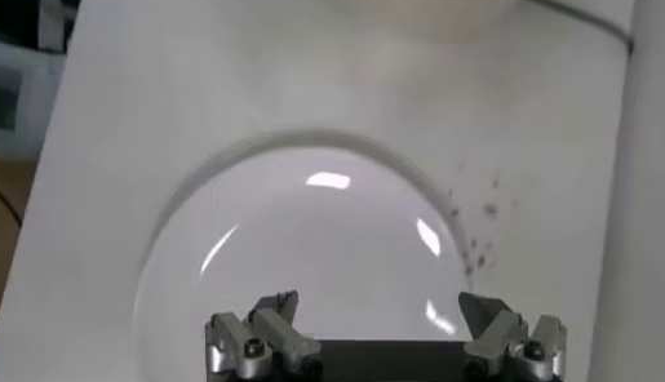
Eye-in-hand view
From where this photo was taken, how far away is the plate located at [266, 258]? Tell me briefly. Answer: That's 0.417 metres.
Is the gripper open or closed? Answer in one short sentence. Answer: The gripper is open.
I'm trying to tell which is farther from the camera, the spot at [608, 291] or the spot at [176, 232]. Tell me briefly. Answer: It's the spot at [608, 291].
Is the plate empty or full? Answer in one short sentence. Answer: The plate looks empty.
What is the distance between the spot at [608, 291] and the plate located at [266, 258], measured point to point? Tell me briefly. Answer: They're about 0.393 metres apart.
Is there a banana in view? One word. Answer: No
